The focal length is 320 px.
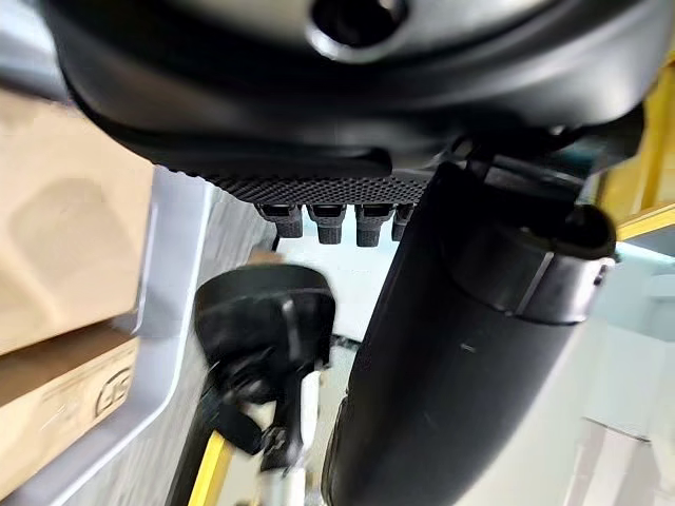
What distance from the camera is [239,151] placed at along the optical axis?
65mm

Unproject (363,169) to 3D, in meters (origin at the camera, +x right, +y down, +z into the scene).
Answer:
(0.002, -0.021, 0.067)

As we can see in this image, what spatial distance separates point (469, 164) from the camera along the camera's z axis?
6.3 centimetres

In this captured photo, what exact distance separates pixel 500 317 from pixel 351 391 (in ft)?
0.185

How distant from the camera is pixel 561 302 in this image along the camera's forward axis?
0.214 feet

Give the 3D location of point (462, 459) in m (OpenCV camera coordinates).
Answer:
(0.030, 0.052, 0.088)

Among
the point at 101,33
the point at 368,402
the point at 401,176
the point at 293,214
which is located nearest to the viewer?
the point at 101,33

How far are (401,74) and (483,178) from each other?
2.4cm

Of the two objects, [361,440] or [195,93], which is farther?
[361,440]

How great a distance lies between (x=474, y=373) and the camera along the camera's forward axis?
0.246 feet

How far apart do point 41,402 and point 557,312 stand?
1.845 ft

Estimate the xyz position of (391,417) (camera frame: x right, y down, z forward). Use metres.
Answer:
(0.011, 0.042, 0.090)

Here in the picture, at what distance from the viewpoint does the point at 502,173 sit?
2.39 inches

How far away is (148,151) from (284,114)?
0.036 meters

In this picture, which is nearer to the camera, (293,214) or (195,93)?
(195,93)

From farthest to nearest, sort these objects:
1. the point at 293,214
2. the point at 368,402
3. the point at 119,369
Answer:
the point at 119,369 > the point at 293,214 > the point at 368,402

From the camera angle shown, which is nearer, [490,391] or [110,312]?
[490,391]

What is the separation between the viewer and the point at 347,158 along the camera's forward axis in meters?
0.064

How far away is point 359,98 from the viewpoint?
0.181 feet

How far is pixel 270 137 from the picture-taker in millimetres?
61

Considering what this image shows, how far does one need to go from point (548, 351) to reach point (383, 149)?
0.056 m

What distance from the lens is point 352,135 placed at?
6.0 centimetres
